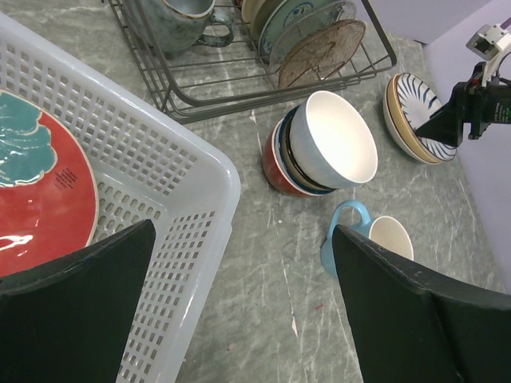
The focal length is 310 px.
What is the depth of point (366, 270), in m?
0.103
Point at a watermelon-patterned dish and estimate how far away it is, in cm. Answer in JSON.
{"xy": [49, 193], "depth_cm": 28.2}
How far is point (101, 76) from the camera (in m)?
0.261
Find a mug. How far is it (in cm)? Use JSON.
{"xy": [178, 21], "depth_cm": 33.2}
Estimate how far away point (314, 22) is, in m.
0.433
